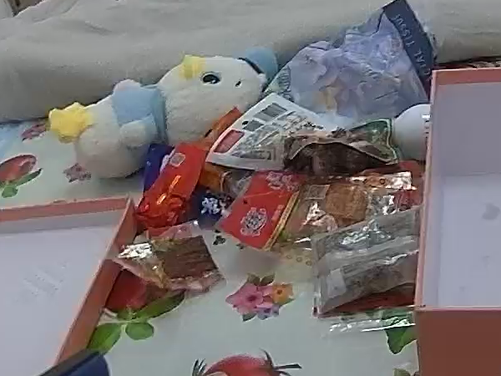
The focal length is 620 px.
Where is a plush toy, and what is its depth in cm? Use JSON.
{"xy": [111, 133], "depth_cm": 66.7}
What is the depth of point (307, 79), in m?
0.701
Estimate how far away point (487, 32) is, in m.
0.771
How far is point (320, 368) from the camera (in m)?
0.455
